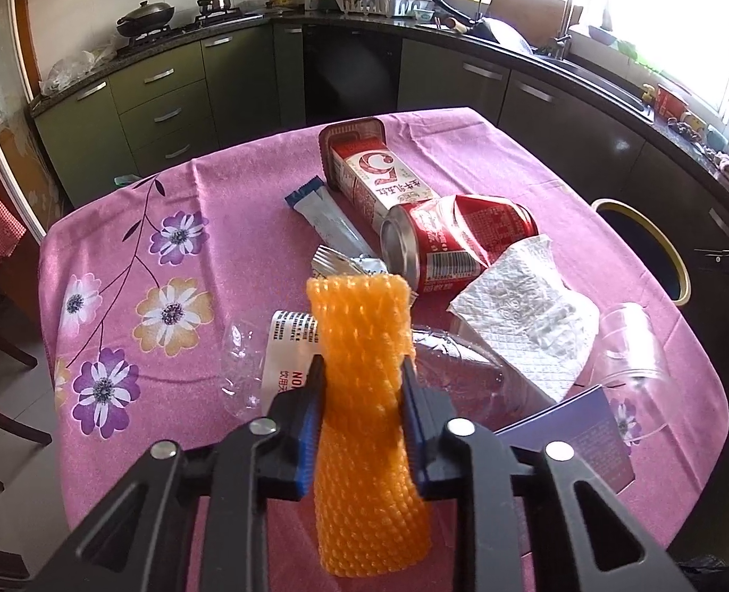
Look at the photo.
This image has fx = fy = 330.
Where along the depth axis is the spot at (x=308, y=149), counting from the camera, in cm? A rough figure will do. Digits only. 34
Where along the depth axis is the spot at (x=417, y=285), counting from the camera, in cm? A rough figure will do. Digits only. 21
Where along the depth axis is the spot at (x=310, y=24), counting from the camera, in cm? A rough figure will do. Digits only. 106
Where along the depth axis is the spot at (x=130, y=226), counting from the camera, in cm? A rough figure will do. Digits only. 27
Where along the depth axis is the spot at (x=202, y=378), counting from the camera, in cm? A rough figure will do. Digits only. 20
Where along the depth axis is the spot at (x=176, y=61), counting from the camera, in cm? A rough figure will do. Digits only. 104
